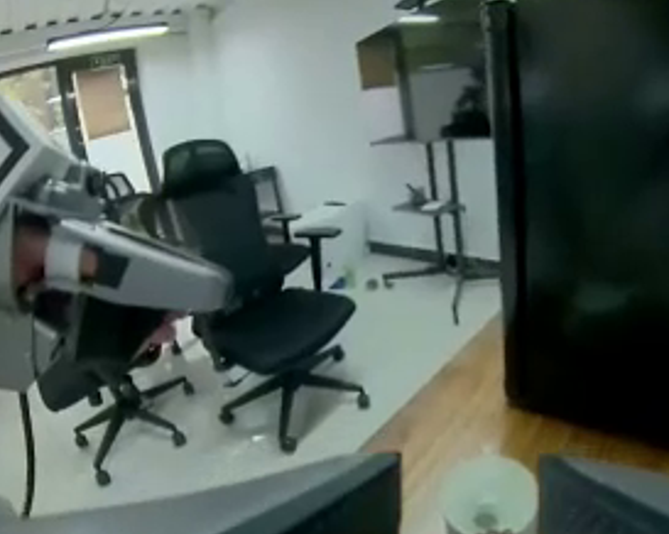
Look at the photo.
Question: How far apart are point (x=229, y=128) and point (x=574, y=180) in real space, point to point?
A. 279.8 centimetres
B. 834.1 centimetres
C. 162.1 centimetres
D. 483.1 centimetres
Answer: D. 483.1 centimetres

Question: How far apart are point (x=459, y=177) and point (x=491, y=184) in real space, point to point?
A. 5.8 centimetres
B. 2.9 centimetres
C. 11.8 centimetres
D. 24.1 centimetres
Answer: D. 24.1 centimetres

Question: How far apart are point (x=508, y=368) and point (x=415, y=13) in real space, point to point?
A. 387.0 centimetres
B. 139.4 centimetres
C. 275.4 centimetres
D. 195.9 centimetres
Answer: D. 195.9 centimetres

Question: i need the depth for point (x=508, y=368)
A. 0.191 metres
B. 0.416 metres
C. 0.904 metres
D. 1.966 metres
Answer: B. 0.416 metres

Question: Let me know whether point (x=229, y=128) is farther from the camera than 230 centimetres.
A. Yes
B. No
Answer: A. Yes

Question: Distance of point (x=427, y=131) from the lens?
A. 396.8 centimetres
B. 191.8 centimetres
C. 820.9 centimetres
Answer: B. 191.8 centimetres

